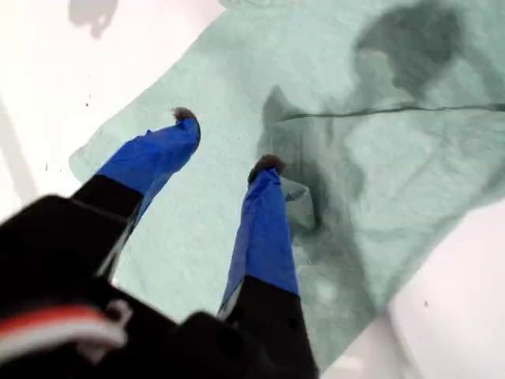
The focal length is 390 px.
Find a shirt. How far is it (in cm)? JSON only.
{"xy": [331, 158], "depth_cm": 24.9}
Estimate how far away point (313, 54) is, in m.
0.253
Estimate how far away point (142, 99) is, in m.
0.321
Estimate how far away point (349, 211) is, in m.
0.248
